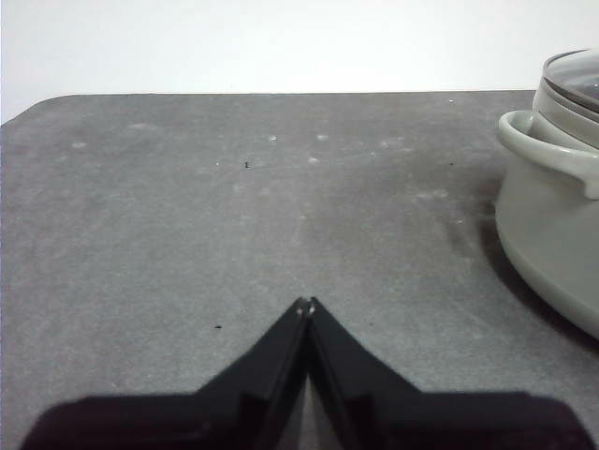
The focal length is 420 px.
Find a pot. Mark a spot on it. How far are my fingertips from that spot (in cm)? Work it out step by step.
Where the fingertips would meet: at (306, 311), depth ~ 13.3 cm
Pot: at (552, 226), depth ~ 25.7 cm
Ahead = object depth - fingertip depth = 25.7 - 13.3 = 12.4 cm
Right of the fingertips ~ 14.8 cm
Down from the fingertips ~ -2.6 cm
Total distance = sqrt(ahead**2 + right**2 + down**2) = sqrt(12.4**2 + 14.8**2 + (-2.6)**2) = 19.5 cm
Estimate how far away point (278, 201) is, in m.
0.42
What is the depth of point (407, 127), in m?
0.59
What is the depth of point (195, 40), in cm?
68.4
